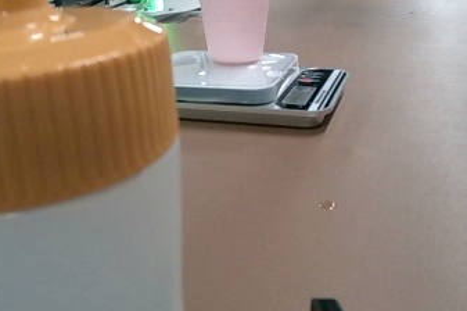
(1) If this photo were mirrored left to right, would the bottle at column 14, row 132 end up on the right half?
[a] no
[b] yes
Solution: b
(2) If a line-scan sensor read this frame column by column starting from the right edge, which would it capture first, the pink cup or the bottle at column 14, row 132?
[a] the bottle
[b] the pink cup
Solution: b
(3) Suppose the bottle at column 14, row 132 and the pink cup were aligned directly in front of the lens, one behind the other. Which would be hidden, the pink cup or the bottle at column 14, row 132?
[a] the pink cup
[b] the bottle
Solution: a
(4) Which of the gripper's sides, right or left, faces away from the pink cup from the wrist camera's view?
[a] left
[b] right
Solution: a
